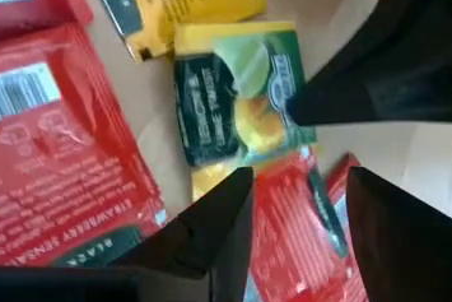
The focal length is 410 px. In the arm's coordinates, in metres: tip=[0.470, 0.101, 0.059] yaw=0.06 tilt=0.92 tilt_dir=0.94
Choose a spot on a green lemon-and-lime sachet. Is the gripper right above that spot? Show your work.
Green lemon-and-lime sachet: pixel (228, 110)
Where the gripper would land: (185, 202)
Offset right in the image ~ 0.018 m
Offset up in the image ~ 0.039 m
Image right, in the arm's axes = (cos(yaw), sin(yaw)) = (cos(0.06), sin(0.06)) = (0.998, 0.060)
Image up, in the arm's axes = (-sin(yaw), cos(yaw)) = (-0.060, 0.998)
Move = offset right * image right + offset up * image up = 0.018 * (0.998, 0.060) + 0.039 * (-0.060, 0.998) = (0.016, 0.040) m
New position = tip + move = (0.470, 0.101) + (0.016, 0.040) = (0.486, 0.141) m
Distance to move = sqrt(0.016**2 + 0.040**2) = 0.043 m
Lined up (within 0.02 m)? 0.043 >= 0.02, so no
